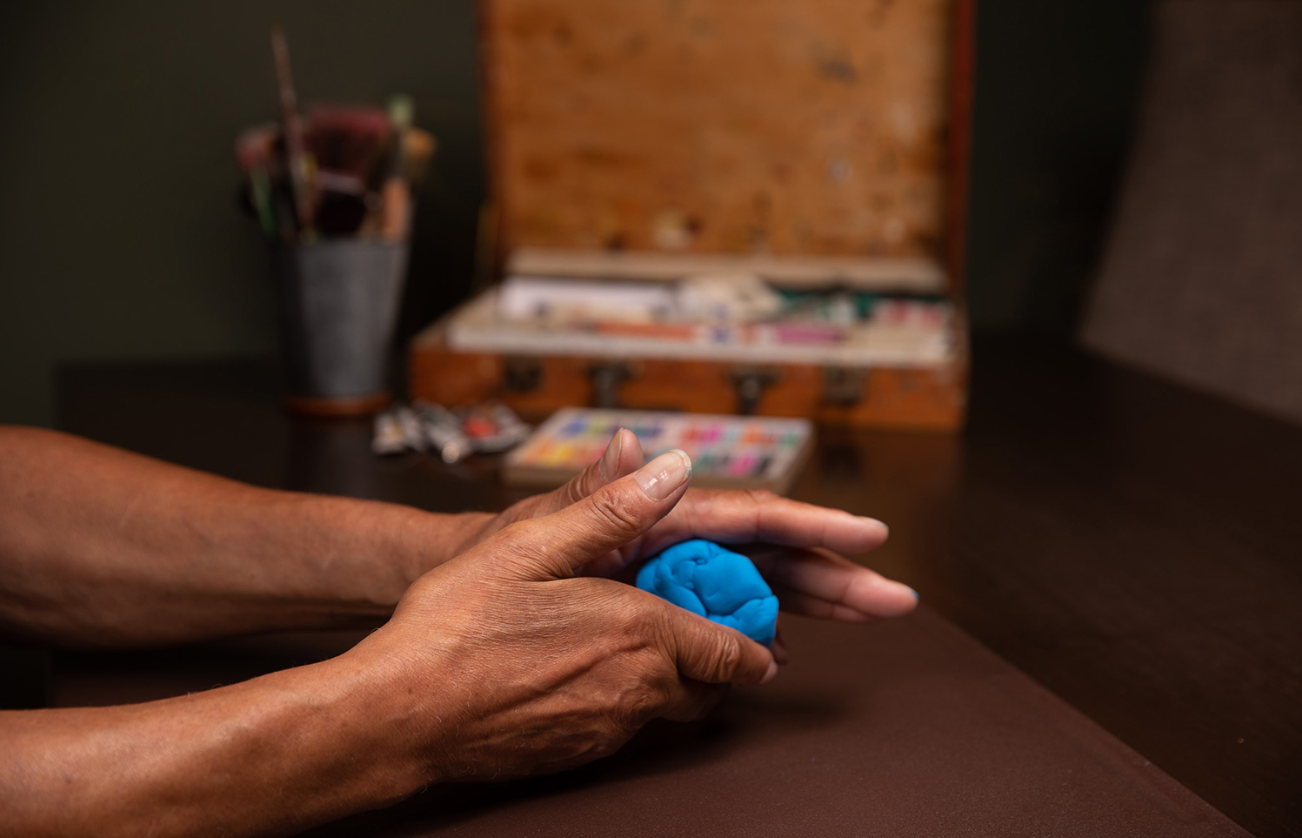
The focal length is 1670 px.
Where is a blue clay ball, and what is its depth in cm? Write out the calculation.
Position in the image: (714, 586)
Edges: (652, 558), (776, 617)
Size in the image = √((776 - 652)² + (617 - 558)²) = 137 px
Physical size ≈ 5.2 cm
Distance from the camera = focal length · physical size / size in the image = 1670 · 5.2 / 137 = 63.4 cm
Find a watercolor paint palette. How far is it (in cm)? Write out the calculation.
Position in the image: (662, 434)
Edges: (510, 452), (810, 447)
Size in the image = √((810 - 510)² + (452 - 447)²) = 300 px
Physical size ≈ 16.9 cm
Distance from the camera = focal length · physical size / size in the image = 1670 · 16.9 / 300 = 94.1 cm
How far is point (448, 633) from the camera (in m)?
0.57
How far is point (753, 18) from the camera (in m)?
1.24
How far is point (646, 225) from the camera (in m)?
1.29
